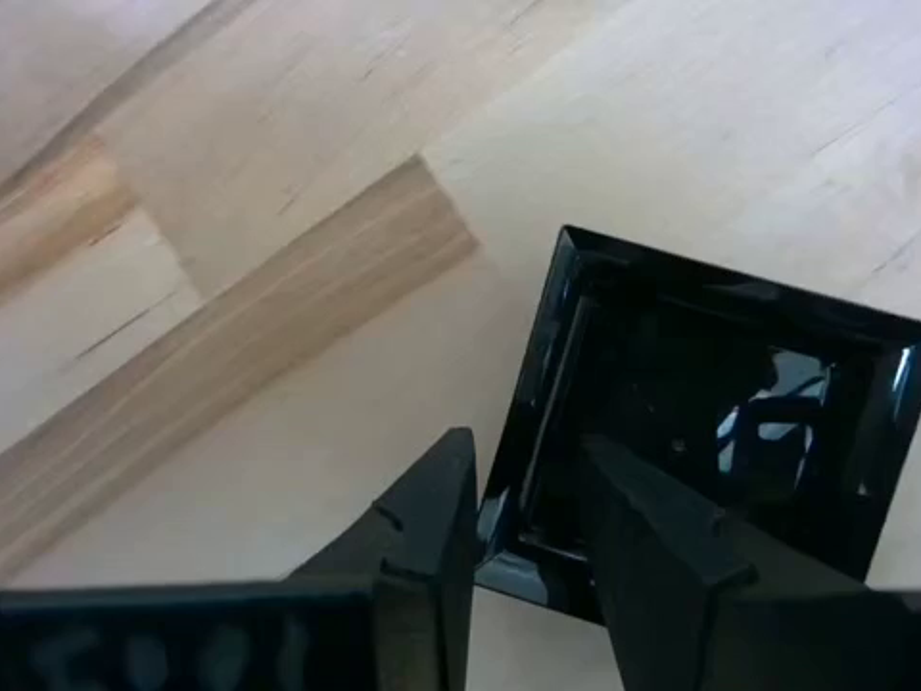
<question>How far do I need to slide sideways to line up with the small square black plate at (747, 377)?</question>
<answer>3.7 cm right</answer>
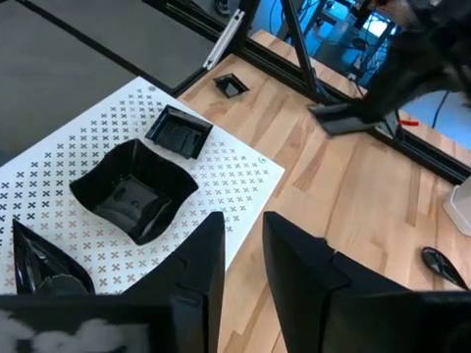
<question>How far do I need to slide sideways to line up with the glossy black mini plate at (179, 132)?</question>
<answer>6.0 cm left</answer>
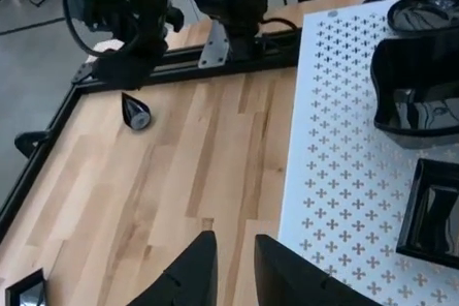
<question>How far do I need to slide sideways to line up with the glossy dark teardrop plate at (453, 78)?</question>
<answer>16.8 cm right</answer>
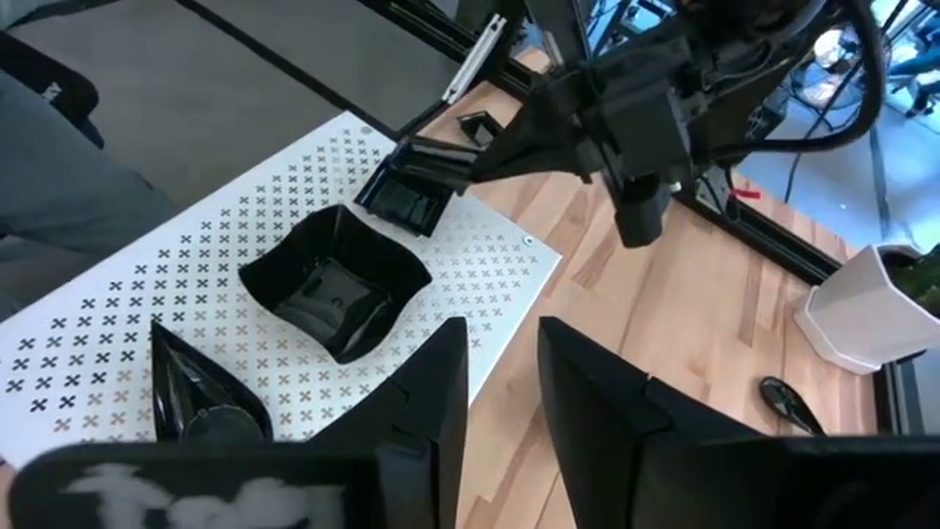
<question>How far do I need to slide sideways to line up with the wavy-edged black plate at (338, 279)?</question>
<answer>9.7 cm left</answer>
